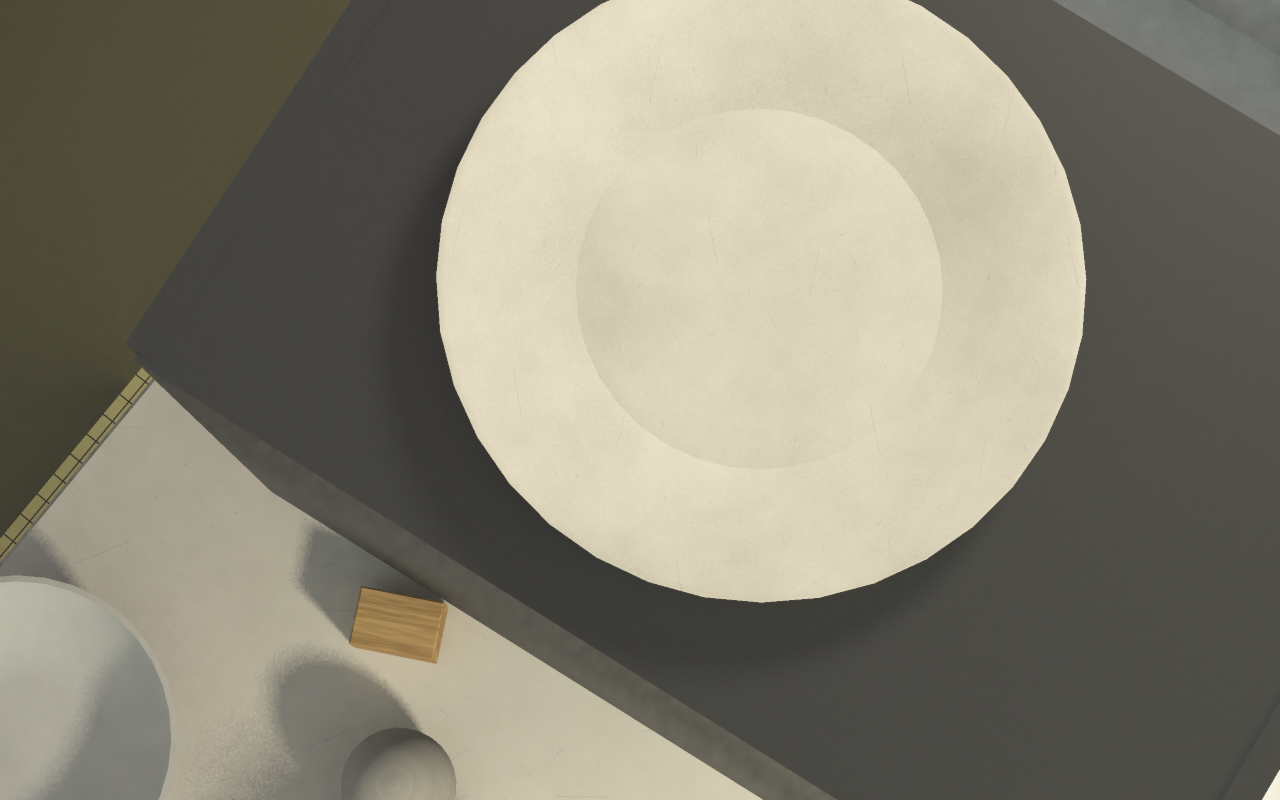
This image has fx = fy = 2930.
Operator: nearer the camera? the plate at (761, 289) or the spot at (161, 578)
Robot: The plate at (761, 289)
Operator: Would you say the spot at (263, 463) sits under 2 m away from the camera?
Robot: Yes
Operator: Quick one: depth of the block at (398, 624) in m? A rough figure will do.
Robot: 1.5 m
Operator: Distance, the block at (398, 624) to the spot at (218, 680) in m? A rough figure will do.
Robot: 0.1 m
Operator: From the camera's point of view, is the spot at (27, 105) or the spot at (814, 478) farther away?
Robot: The spot at (27, 105)
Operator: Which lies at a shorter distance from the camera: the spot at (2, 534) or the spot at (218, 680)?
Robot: The spot at (218, 680)
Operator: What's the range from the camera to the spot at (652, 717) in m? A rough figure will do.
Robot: 1.3 m
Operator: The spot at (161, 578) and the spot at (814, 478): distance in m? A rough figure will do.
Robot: 0.5 m
